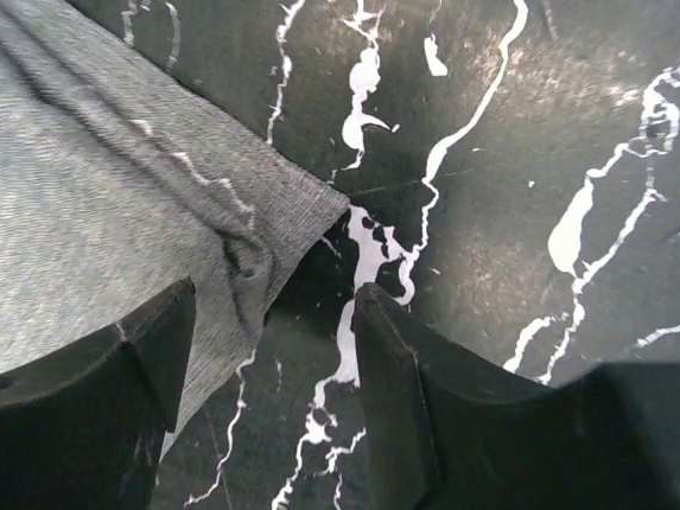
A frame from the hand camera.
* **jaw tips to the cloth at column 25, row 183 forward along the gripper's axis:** 48 millimetres
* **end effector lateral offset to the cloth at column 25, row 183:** 87 millimetres to the left
